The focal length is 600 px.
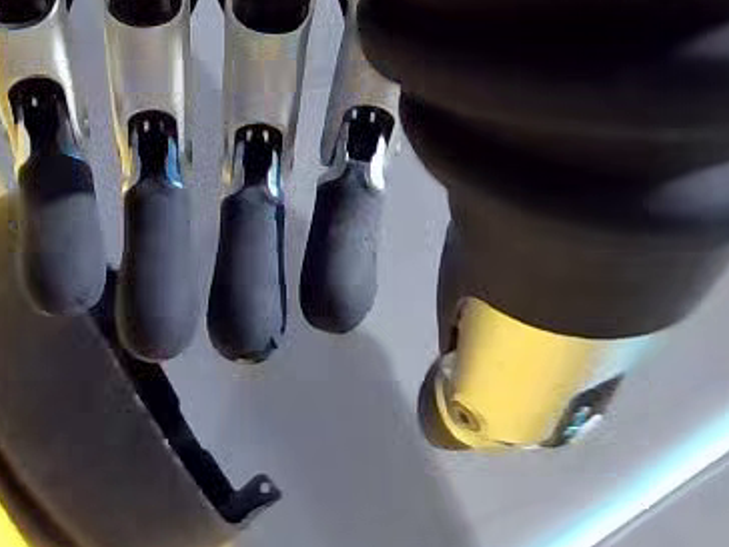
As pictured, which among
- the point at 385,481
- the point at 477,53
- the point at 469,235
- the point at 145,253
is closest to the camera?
the point at 477,53

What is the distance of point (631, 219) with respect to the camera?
0.213ft

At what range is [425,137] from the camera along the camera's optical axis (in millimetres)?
72

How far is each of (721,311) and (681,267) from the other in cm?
101.0

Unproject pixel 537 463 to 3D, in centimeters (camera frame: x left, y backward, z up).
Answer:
(-22.5, -86.7, -25.1)

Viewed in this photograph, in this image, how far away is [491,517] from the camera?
840mm

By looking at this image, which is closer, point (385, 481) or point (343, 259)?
point (343, 259)

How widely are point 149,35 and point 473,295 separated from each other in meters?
0.076

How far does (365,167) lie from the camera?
0.133m

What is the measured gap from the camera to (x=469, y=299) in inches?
3.86

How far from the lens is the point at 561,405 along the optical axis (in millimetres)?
112

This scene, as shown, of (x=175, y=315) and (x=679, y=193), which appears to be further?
(x=175, y=315)

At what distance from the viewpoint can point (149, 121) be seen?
0.391 feet

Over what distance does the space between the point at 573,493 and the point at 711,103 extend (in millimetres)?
898

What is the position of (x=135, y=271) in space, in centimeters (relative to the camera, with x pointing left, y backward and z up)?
(5.0, -12.7, 0.0)

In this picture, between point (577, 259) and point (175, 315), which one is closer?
point (577, 259)

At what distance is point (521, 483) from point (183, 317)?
2.657 feet

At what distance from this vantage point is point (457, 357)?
11.5cm

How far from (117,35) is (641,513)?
0.937 m

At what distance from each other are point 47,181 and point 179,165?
27 millimetres

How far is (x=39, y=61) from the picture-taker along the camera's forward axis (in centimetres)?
10.4

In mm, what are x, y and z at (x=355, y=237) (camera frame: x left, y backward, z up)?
(2, -134, 8)

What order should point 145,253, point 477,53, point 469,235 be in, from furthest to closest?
point 145,253, point 469,235, point 477,53
